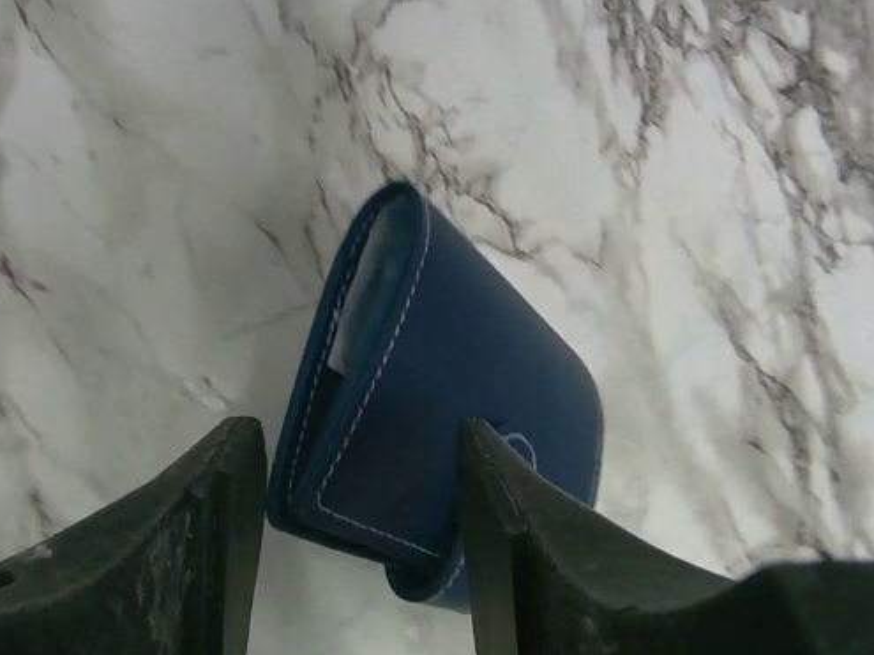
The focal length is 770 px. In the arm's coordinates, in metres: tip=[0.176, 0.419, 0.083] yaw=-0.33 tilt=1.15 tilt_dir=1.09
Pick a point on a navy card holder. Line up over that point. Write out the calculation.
Navy card holder: pixel (428, 405)
Where the gripper would land: (354, 435)
Offset right in the image: about 0.017 m
Offset up in the image: about 0.008 m
Image right, in the arm's axes = (cos(yaw), sin(yaw)) = (cos(-0.33), sin(-0.33)) = (0.946, -0.324)
Image up, in the arm's axes = (-sin(yaw), cos(yaw)) = (0.324, 0.946)
Move = offset right * image right + offset up * image up = 0.017 * (0.946, -0.324) + 0.008 * (0.324, 0.946) = (0.019, 0.002) m
New position = tip + move = (0.176, 0.419) + (0.019, 0.002) = (0.195, 0.421) m
Length of the move = sqrt(0.019^2 + 0.002^2) = 0.019 m
Already lined up (within 0.02 m)? 0.019 < 0.02, so yes
